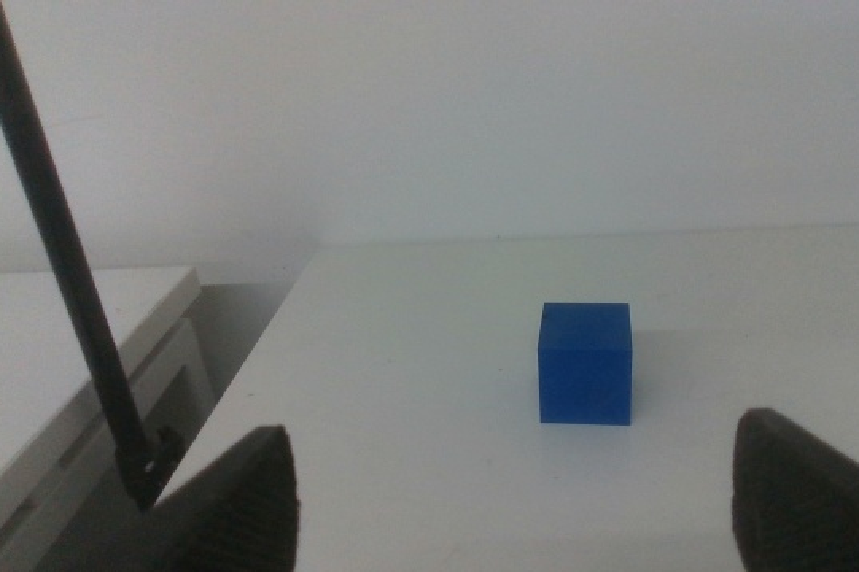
Input: I need the width of the blue cube. In millimetres, please.
Output: 49
Input: What's the depth of the blue cube in this frame? In millimetres, please.
Output: 389
